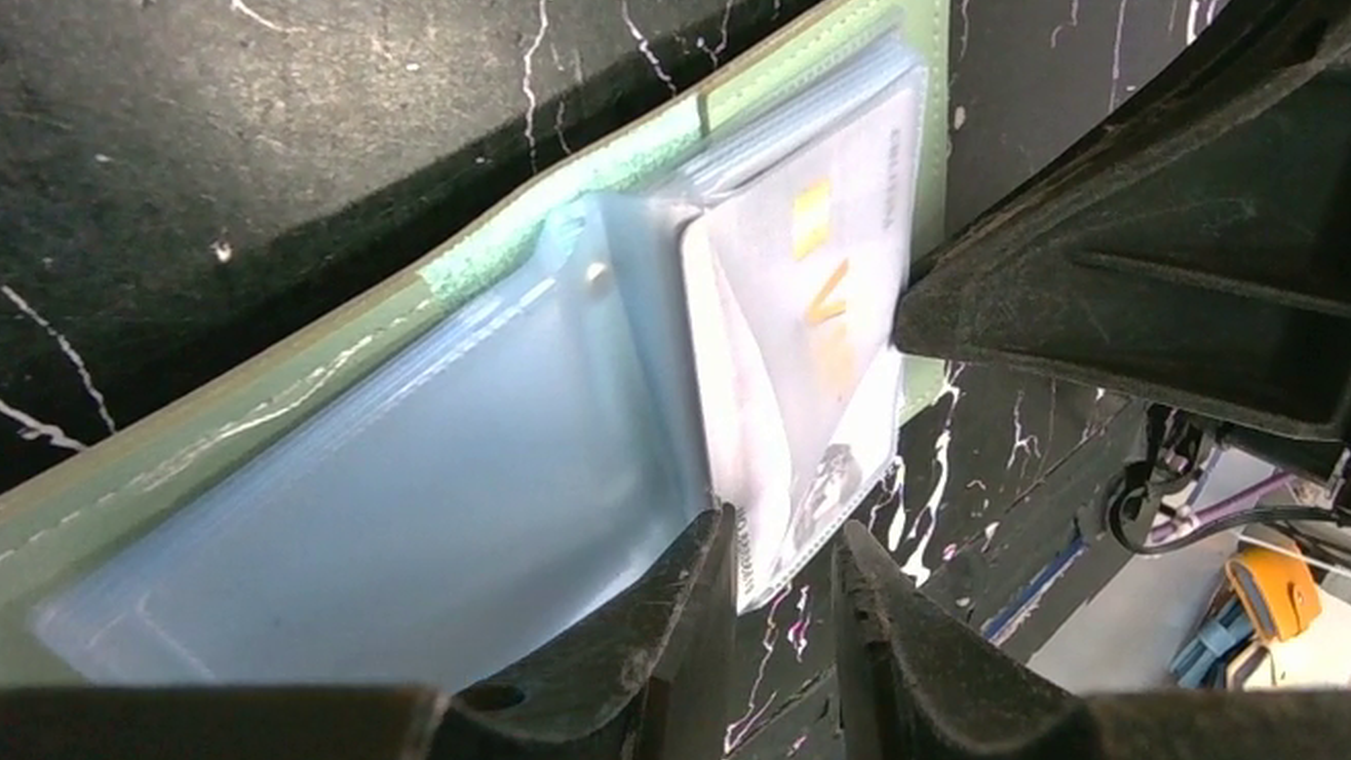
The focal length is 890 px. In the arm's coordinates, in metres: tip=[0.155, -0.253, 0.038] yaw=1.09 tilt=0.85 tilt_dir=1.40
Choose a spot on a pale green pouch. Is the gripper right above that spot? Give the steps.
Pale green pouch: at (31, 541)
Where the gripper would land: (739, 497)
Offset right in the picture ≈ -0.084 m
Offset up in the picture ≈ 0.042 m (as if seen from straight overhead; perspective puts the point's pixel below the landing spot)
Picture right, in the arm's axes = (cos(yaw), sin(yaw)) = (cos(1.09), sin(1.09)) = (0.462, 0.887)
Picture up, in the arm's axes = (-sin(yaw), cos(yaw)) = (-0.887, 0.462)
Move = offset right × picture right + offset up × picture up = -0.084 × (0.462, 0.887) + 0.042 × (-0.887, 0.462) = (-0.076, -0.055) m
Target = tip + move = (0.155, -0.253) + (-0.076, -0.055) = (0.079, -0.308) m
Length of the move = √((-0.076)² + (-0.055)²) = 0.094 m
Lined up (within 0.02 m)? 0.094 ≥ 0.02, so no
